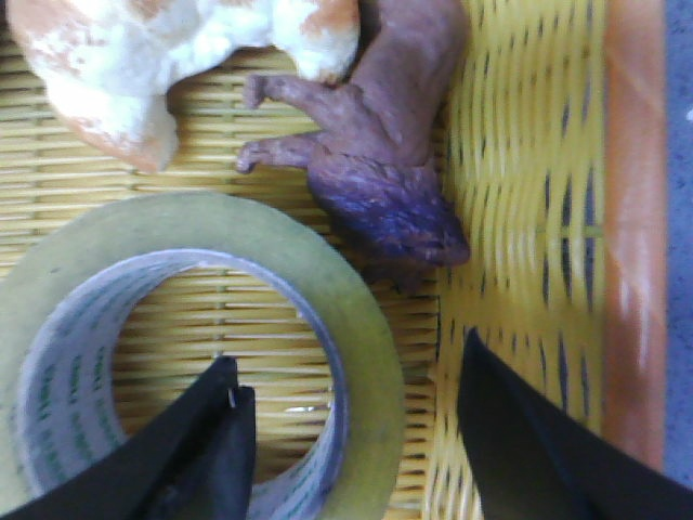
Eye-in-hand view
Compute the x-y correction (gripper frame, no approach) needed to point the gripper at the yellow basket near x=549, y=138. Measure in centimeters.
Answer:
It's 5.1 cm to the right and 4.8 cm up.
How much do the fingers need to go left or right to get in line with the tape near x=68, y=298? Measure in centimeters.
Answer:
Approximately 7.3 cm to the left.
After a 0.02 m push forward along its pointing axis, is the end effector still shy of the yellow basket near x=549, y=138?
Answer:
yes
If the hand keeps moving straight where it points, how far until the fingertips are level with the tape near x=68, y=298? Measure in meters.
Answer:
0.024 m in the pointing direction.
